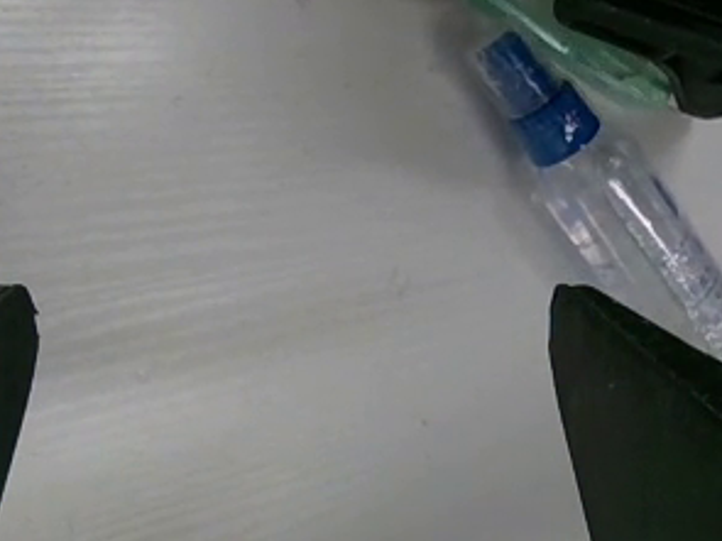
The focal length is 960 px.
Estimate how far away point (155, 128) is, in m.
0.242
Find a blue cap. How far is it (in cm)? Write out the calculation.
Pixel: (520, 84)
Edges: (489, 45), (539, 109)
Size in the image = sqrt((539 - 489)^2 + (109 - 45)^2) = 81 px
Actual size ≈ 2.3 cm
Distance from the camera = focal length * actual size / size in the image = 960 * 2.3 / 81 = 27.3 cm
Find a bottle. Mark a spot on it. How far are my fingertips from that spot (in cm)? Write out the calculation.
Where the fingertips would meet: at (284, 306), depth ≈ 14.9 cm
Bottle: at (644, 255), depth ≈ 28.0 cm
Forward = object depth - fingertip depth = 28.0 - 14.9 = 13.1 cm
Right of the fingertips ≈ 10.0 cm
Down from the fingertips ≈ -0.1 cm
Straight-line distance = sqrt(forward^2 + right^2 + down^2) = sqrt(13.1^2 + 10.0^2 + (-0.1)^2) = 16.5 cm
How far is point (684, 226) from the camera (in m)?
0.285
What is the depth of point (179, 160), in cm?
24.5
